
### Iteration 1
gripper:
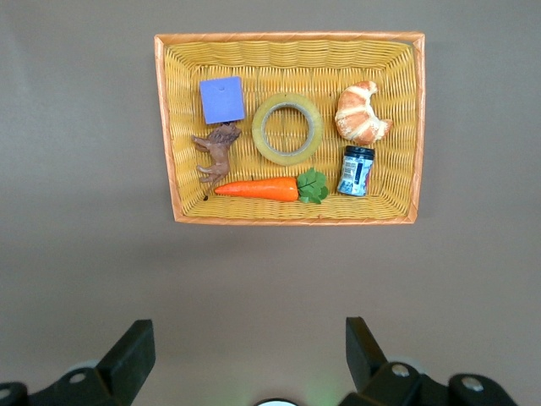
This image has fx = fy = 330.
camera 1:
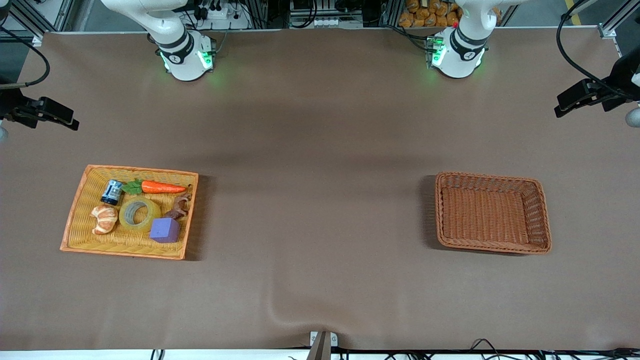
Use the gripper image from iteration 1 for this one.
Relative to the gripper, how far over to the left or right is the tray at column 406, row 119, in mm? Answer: right by 222 millimetres

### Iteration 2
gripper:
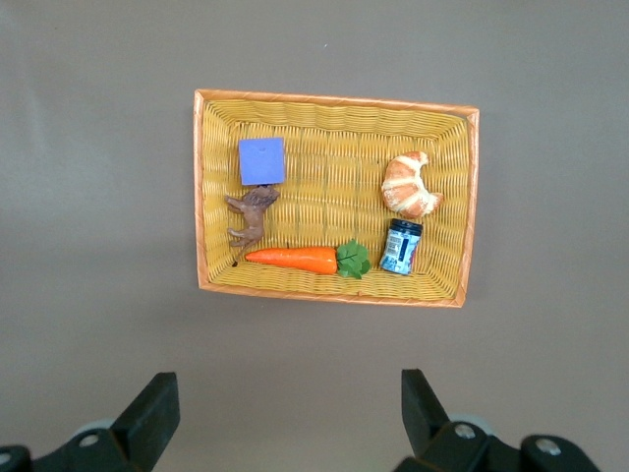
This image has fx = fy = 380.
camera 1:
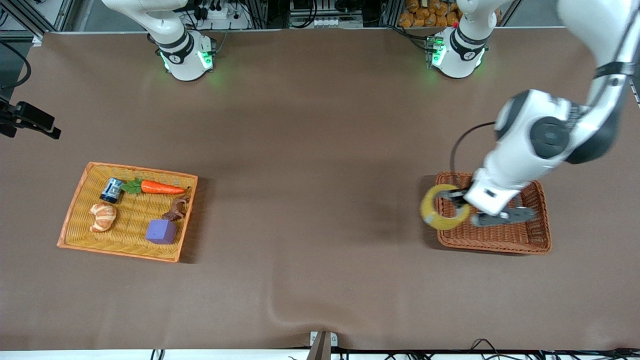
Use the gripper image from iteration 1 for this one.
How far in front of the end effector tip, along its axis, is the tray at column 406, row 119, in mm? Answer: 361 millimetres
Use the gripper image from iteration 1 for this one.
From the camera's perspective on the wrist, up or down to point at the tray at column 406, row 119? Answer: up
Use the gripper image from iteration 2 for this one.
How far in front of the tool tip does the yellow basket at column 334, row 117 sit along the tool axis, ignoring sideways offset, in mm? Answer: 396 millimetres
